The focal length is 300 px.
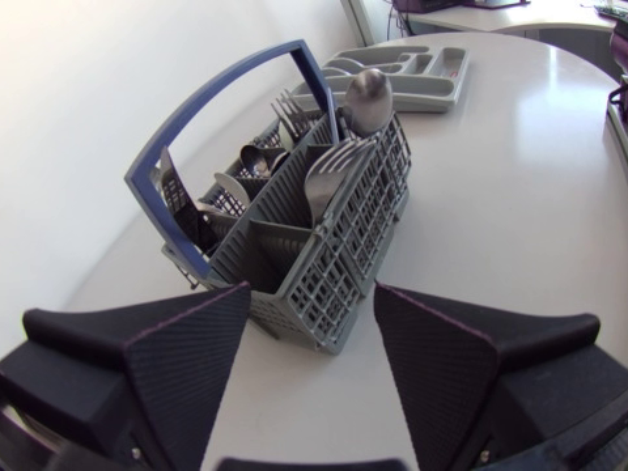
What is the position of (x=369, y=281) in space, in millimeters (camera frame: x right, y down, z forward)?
(52, 44, 275)

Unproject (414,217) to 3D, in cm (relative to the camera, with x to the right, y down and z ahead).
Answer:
(11.2, -1.9, 31.8)

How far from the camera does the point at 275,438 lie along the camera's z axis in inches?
8.41

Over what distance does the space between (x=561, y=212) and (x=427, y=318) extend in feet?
0.964

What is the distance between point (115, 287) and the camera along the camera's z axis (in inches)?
18.16

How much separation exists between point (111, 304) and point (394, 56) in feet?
2.696

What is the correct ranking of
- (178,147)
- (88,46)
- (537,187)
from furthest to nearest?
1. (178,147)
2. (88,46)
3. (537,187)

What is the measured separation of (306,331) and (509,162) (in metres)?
0.318

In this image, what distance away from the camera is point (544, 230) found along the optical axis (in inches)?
9.28

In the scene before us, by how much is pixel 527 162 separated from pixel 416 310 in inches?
13.65

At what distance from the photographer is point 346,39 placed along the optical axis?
1118 mm

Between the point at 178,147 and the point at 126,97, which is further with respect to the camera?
the point at 178,147

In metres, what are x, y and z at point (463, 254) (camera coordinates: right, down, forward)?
(0.146, 0.020, 0.264)

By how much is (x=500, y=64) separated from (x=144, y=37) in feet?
2.769

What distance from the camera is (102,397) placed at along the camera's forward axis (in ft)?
0.108

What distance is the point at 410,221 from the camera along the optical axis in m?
0.318

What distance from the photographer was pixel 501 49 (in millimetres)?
525

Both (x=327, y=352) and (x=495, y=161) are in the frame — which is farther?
(x=495, y=161)

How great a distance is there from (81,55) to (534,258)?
0.865 m

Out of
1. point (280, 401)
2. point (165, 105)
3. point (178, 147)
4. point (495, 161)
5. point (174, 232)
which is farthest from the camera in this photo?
point (178, 147)

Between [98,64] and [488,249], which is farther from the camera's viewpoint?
[98,64]

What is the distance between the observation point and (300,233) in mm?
214

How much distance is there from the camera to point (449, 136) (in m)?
0.385
